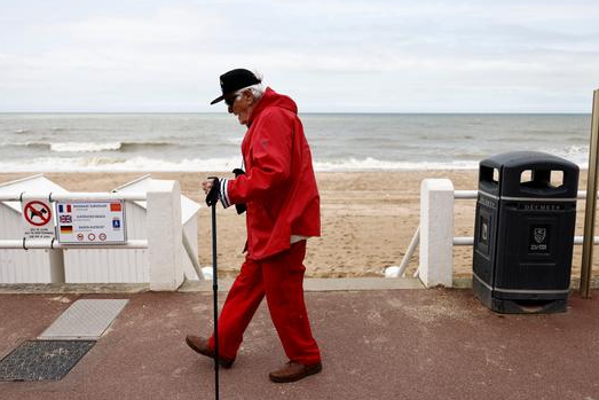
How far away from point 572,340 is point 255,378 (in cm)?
234

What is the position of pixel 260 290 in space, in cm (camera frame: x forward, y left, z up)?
(368, 25, -59)

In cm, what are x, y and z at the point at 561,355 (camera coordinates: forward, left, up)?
(384, -183, -108)

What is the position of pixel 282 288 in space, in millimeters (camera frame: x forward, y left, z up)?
(3503, 106, -549)

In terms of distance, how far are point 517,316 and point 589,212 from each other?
1.25 meters

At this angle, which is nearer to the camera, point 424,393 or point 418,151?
point 424,393

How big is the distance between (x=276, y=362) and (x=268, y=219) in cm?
108

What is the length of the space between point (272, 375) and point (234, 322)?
16.4 inches

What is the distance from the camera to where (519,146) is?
48.6 m

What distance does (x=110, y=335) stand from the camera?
4.33 metres

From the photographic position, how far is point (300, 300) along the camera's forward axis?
358 centimetres

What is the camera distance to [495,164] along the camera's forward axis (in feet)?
14.9

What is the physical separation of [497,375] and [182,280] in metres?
3.03

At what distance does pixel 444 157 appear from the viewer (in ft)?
122

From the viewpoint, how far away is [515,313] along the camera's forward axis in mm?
4563

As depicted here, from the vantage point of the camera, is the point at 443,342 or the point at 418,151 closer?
the point at 443,342

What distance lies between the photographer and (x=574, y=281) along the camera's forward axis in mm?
5569

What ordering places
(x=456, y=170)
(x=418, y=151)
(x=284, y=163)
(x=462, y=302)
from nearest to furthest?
(x=284, y=163)
(x=462, y=302)
(x=456, y=170)
(x=418, y=151)

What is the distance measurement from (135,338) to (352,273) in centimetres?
669

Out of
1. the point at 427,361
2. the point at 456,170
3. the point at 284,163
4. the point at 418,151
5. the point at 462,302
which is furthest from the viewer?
the point at 418,151

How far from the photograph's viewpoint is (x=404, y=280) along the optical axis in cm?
542

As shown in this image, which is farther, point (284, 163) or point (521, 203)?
point (521, 203)

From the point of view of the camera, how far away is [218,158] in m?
36.6
